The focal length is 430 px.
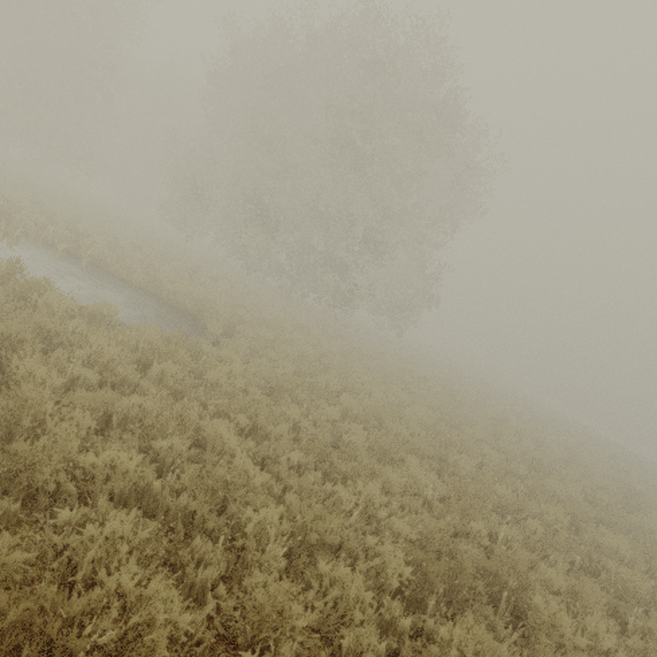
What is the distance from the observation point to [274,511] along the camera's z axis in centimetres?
437

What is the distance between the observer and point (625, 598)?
23.0 ft

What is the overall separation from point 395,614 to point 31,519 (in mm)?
3537

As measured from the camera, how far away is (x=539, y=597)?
509 cm

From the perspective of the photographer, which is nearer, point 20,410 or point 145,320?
point 20,410

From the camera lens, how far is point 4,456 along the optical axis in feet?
11.5

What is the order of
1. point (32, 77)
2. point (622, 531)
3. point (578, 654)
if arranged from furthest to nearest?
point (32, 77)
point (622, 531)
point (578, 654)

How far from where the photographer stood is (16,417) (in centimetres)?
437

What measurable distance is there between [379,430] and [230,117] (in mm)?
27323

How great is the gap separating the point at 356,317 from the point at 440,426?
100 feet

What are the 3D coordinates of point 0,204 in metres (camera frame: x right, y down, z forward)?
(-10.62, -3.98, 13.85)

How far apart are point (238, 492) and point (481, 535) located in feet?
14.3

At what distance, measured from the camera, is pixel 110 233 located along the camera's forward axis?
20346 millimetres

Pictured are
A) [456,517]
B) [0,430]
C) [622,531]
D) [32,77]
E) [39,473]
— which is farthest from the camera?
[32,77]

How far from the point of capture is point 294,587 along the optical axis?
10.8 ft

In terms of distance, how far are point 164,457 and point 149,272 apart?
11929mm

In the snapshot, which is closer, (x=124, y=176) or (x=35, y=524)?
(x=35, y=524)

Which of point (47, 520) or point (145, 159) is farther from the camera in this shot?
point (145, 159)

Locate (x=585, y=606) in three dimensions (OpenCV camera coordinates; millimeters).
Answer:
(3807, 4140, 6306)

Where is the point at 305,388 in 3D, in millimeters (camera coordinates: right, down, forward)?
(-543, 1429, 9991)

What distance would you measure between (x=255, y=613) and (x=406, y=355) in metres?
25.2
